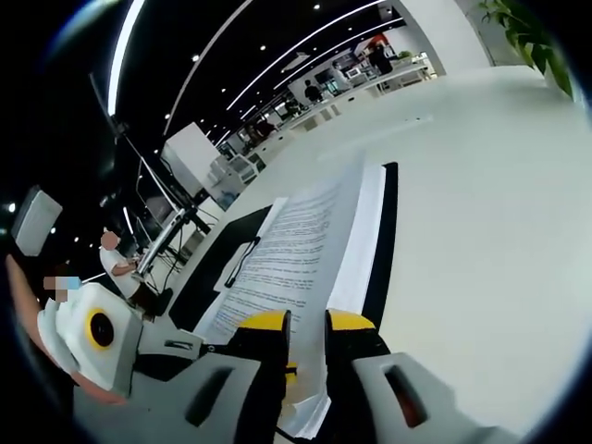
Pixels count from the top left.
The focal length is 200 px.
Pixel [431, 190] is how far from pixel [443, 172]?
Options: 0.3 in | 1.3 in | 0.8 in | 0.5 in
1.3 in
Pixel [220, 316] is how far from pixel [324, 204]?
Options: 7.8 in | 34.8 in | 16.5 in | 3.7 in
7.8 in
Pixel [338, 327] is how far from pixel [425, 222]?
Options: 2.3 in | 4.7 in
4.7 in
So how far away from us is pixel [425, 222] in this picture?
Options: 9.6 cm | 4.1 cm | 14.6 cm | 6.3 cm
14.6 cm
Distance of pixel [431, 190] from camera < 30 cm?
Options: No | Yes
Yes
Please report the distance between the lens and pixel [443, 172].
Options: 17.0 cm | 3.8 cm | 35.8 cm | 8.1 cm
17.0 cm
